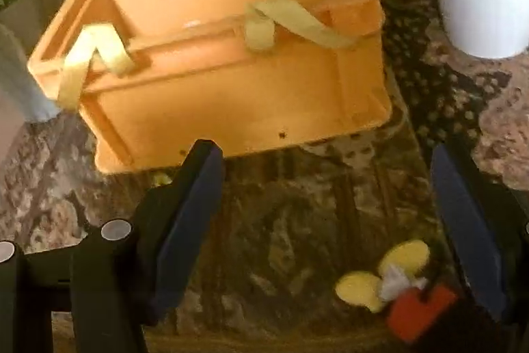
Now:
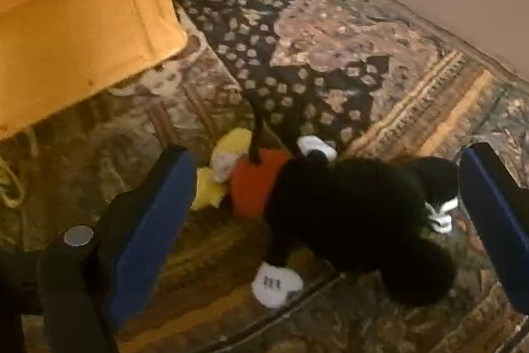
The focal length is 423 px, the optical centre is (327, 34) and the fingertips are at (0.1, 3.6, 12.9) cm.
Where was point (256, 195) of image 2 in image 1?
[412, 325]
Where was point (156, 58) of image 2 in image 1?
[354, 126]
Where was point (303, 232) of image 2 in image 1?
out of view
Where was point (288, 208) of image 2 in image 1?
[435, 347]
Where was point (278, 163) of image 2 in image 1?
[443, 304]
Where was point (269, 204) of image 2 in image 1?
[421, 338]
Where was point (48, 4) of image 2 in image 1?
[253, 66]
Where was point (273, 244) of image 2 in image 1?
out of view
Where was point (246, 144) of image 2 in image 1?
[420, 263]
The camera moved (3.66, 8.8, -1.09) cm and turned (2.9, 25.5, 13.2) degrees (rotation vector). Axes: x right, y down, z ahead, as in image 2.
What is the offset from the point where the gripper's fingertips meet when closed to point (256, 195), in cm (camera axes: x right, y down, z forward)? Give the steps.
Same point in image 1: (412, 325)
Lens distortion: too large to triangulate
Estimated depth ≈ 20.9 cm
Right of the camera ≈ -3.7 cm
Down from the camera ≈ 8.5 cm
From the fingertips = (right, down, depth) − fingertips = (-3.7, 8.5, 20.9) − (0.1, 3.6, 12.9) = (-3.8, 4.9, 8.0) cm
Between the fingers? no
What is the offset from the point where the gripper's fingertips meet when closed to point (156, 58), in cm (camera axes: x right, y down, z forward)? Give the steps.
Same point in image 1: (354, 126)
Lens distortion: small
Corrected for the turn = (354, 126) rotated by (-2.9, -25.5, -13.2) degrees = (184, 169)
Disparity in y = 169 − 58 = 111 px
Pixels from centre = 169 − 34 = 135 px
Depth = (focal length × move down − pixels from centre × move ahead) ÷ disparity = (423 × 8.8 − 135 × (-1.09)) ÷ 111 = (3722.4 − (-147.15)) ÷ 111 = 3869.55 ÷ 111 = 34.9 cm
Right of the camera ≈ -15.0 cm
Down from the camera ≈ 2.1 cm
From the fingertips = (right, down, depth) − fingertips = (-15.0, 2.1, 34.9) − (0.1, 3.6, 12.9) = (-15.1, -1.5, 22.0) cm
Between the fingers? no
